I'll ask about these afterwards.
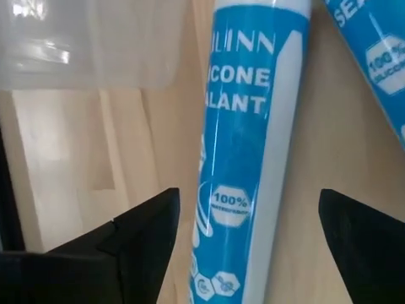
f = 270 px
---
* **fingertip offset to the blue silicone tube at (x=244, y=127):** 0.2 cm to the left, 2.4 cm up and 2.8 cm forward.
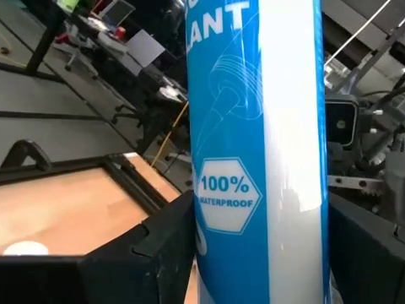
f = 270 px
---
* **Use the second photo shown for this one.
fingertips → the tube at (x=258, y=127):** 4.2 cm.
